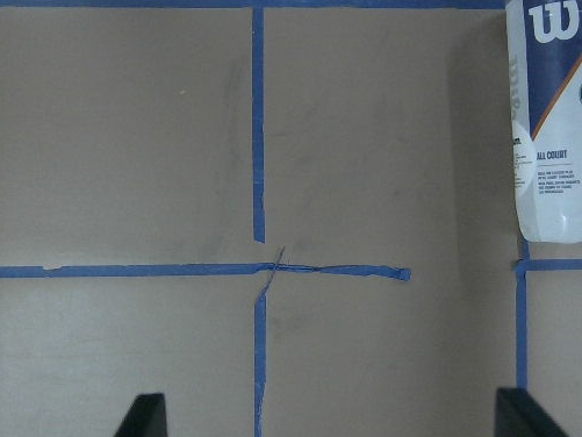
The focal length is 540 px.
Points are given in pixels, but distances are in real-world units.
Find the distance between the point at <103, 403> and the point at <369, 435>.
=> 9.4 in
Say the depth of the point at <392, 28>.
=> 19.3 in
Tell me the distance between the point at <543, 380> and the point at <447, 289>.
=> 4.8 in
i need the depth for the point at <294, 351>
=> 19.2 in
